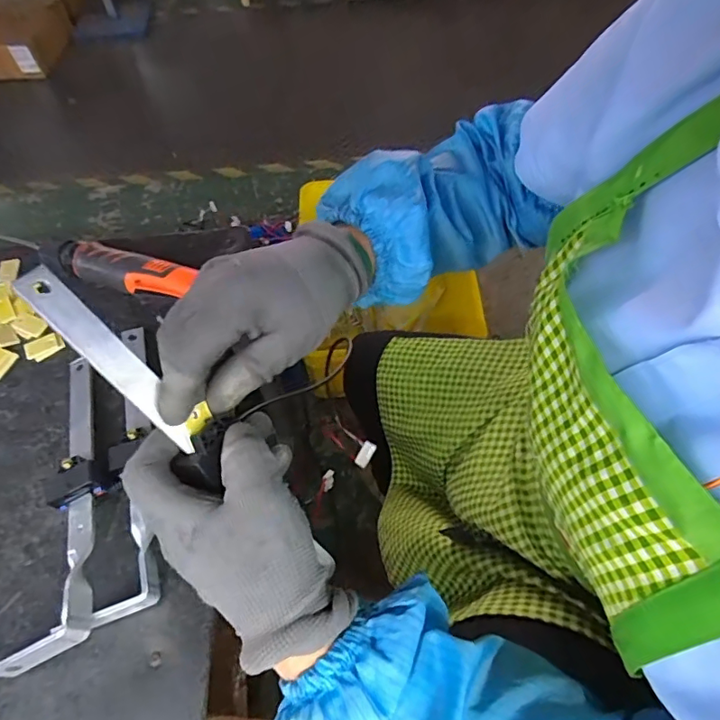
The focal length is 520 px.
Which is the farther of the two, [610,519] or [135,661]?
[135,661]

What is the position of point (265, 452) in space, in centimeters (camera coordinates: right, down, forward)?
(-5.0, 4.9, 27.3)

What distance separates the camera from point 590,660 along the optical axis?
0.36m

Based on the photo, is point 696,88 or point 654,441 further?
point 696,88

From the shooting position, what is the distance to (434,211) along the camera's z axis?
0.35 meters

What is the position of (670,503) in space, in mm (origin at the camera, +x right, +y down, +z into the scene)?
(127, 59, 213)

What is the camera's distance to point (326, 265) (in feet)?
1.02

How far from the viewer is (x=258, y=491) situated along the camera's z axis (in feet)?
0.82

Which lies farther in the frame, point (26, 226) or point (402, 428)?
point (26, 226)

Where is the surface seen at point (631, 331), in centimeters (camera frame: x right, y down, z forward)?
(12.3, -1.3, 23.7)

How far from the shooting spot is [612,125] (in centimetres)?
26.9

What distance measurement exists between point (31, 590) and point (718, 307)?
0.46m

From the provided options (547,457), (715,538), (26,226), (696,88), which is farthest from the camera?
(26,226)

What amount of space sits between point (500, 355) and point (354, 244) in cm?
36.3

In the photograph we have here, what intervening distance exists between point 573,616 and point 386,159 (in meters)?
0.36

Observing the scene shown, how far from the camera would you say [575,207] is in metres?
0.30

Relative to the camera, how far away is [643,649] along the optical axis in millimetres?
243

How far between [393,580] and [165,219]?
149.2cm

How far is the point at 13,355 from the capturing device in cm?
49.2

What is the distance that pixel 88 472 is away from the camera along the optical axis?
0.39 meters

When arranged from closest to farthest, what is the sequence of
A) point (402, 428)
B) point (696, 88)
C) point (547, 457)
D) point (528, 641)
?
point (696, 88) → point (547, 457) → point (528, 641) → point (402, 428)

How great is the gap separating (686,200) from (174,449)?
29.4cm

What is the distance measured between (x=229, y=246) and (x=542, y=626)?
18.08 inches
